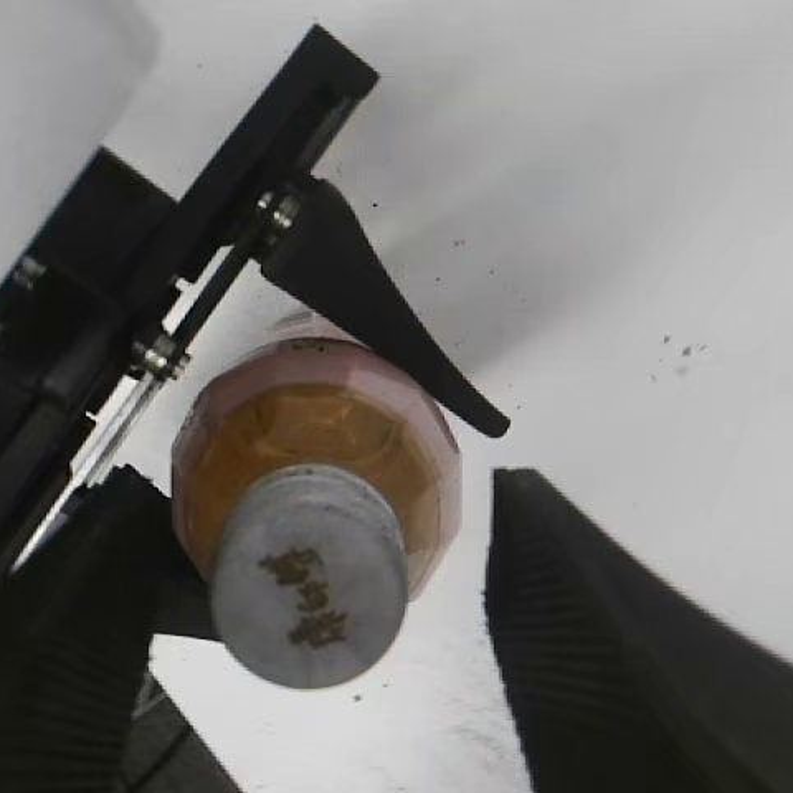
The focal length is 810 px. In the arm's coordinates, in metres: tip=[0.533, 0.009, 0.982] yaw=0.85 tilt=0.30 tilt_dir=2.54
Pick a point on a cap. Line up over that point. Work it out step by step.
Cap: pixel (308, 577)
Where the gripper would land: (325, 535)
Gap right in the image ≈ -0.002 m
Gap up in the image ≈ -0.003 m
Image right, in the arm's axes = (cos(yaw), sin(yaw)) = (cos(0.85), sin(0.85)) = (0.660, 0.751)
Image up, in the arm's axes = (-sin(yaw), cos(yaw)) = (-0.751, 0.660)
Move = gap right × image right + gap up × image up = -0.002 × (0.660, 0.751) + (-0.003) × (-0.751, 0.660) = (0.001, -0.003) m
Goal = tip + move = (0.533, 0.009) + (0.001, -0.003) = (0.534, 0.006) m
Length of the move = √(0.001² + (-0.003)²) = 0.003 m
Already lined up (within 0.02 m)? 0.003 < 0.02, so yes
